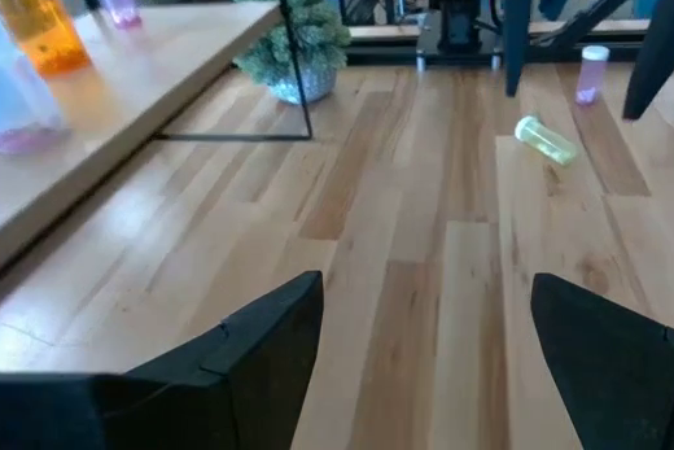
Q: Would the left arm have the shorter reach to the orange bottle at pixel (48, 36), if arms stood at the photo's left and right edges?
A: yes
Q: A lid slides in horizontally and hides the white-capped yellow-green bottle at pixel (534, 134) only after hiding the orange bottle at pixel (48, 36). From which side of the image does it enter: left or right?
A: left
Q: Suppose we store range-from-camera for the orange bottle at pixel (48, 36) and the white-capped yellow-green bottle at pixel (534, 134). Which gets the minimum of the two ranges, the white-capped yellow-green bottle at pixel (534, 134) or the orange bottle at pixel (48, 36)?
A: the orange bottle
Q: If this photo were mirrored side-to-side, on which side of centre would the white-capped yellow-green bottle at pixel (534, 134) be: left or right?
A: left
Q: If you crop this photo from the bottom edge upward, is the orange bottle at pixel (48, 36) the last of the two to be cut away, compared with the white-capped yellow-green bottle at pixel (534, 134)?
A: yes
